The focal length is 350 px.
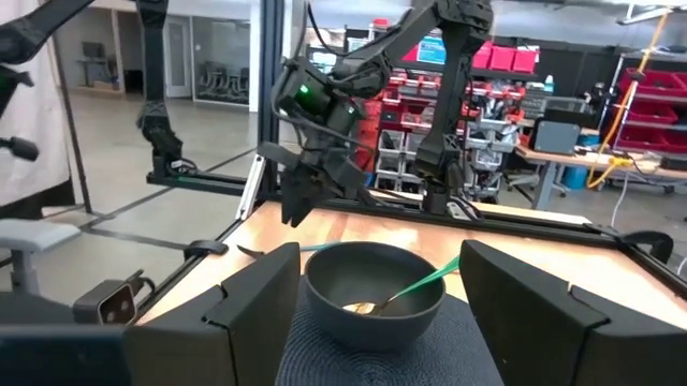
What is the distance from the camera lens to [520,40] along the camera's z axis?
4.083 meters

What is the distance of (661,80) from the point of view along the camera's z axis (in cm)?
360.0

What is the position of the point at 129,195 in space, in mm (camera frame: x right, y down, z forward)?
(-1706, -1, 2742)

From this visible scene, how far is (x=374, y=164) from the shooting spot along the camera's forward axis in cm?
246.6

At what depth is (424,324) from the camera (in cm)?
32.8

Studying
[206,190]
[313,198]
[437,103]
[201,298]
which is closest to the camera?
[201,298]

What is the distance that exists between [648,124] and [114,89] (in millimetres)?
6699

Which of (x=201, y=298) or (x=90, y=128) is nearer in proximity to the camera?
(x=201, y=298)

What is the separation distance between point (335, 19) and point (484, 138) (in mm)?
3329

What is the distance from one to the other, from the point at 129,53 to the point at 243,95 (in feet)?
5.549

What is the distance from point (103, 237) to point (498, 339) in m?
2.541

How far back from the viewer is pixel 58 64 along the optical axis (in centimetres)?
214.0

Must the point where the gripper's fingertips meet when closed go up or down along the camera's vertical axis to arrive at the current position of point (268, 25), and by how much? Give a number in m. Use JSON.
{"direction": "up", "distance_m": 0.336}

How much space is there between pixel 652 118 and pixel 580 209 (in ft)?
4.405

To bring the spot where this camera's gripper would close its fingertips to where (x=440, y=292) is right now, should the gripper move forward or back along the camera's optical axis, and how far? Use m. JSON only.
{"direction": "forward", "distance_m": 0.245}

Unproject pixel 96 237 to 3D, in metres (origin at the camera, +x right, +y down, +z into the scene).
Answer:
(-1.516, 0.255, 2.105)

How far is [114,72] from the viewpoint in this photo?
494.2 cm

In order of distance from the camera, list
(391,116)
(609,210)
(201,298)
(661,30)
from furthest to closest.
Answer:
(661,30), (609,210), (391,116), (201,298)

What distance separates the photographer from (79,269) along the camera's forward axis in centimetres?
178.5

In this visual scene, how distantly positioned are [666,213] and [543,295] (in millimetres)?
4720

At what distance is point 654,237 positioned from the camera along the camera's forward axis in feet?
2.157

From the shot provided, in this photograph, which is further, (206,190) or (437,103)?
(206,190)

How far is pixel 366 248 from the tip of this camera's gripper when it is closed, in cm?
33.4

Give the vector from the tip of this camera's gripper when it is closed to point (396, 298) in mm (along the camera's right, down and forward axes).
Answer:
(50, 101, 294)

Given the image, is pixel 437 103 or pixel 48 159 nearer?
pixel 437 103

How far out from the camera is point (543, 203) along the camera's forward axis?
8.155 feet

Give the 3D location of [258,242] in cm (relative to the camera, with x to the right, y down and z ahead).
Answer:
(-14.1, 7.7, 57.2)
